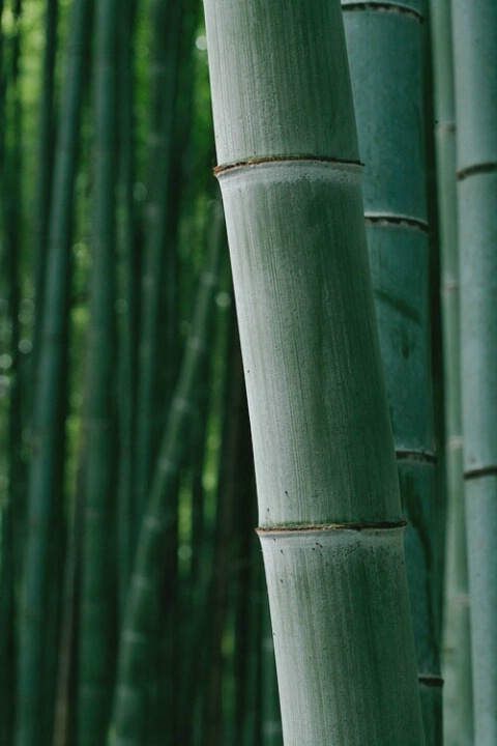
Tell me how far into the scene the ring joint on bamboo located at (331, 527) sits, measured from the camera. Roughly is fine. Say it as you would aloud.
five feet
